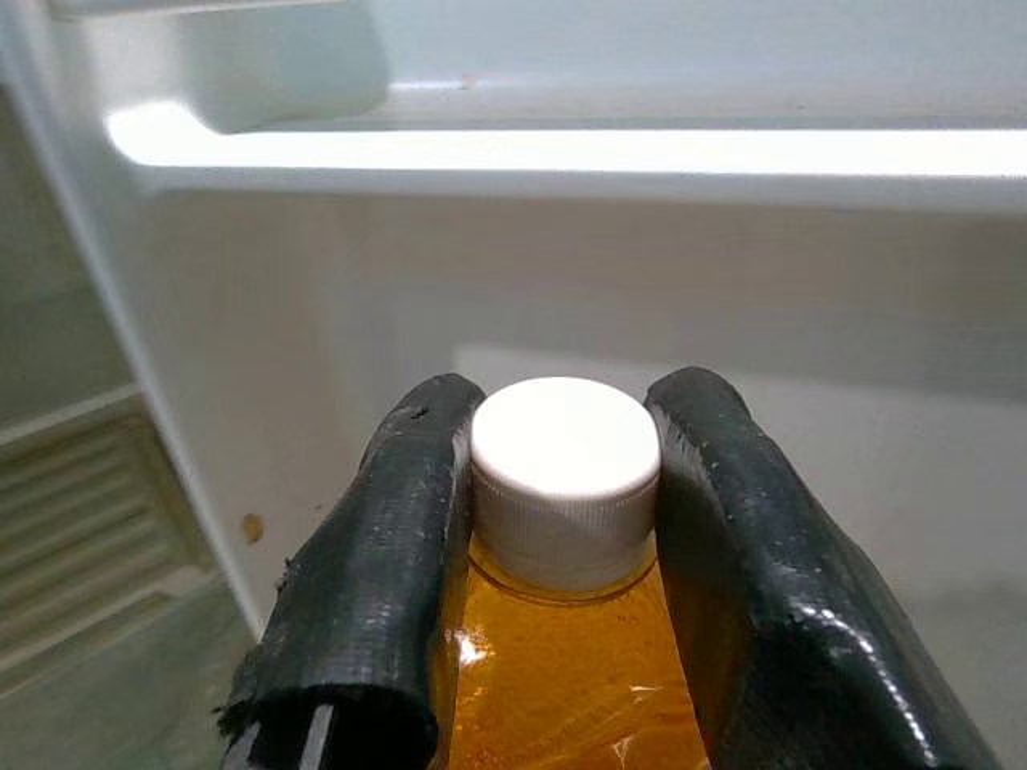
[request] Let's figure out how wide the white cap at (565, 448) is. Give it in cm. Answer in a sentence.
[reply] To grasp the white cap at (565, 448), the gripper must open about 2.2 cm.
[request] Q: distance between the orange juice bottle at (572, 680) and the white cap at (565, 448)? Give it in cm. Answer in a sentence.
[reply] The orange juice bottle at (572, 680) and the white cap at (565, 448) are 3.4 cm apart.
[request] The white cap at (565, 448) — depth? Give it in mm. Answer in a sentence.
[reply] The white cap at (565, 448) is at a depth of 82 mm.
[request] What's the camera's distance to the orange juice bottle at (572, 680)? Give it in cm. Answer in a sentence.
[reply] The camera is separated from the orange juice bottle at (572, 680) by 9.0 cm.
